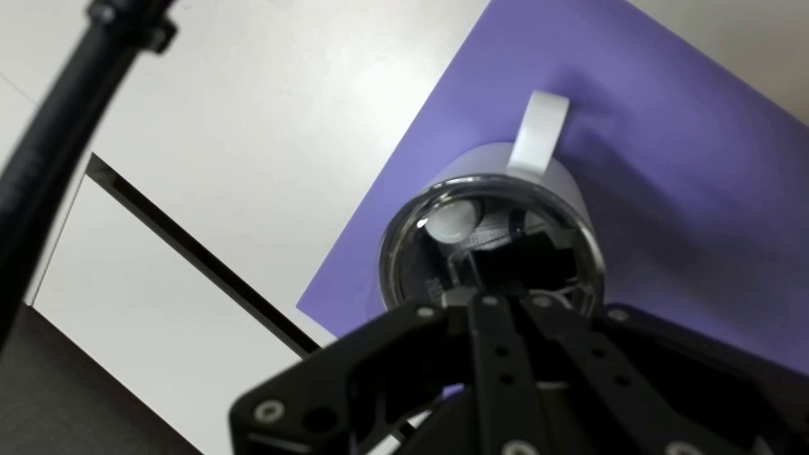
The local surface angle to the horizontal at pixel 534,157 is 5°.
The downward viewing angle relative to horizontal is 66°.
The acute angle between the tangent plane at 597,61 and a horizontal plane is 1°.
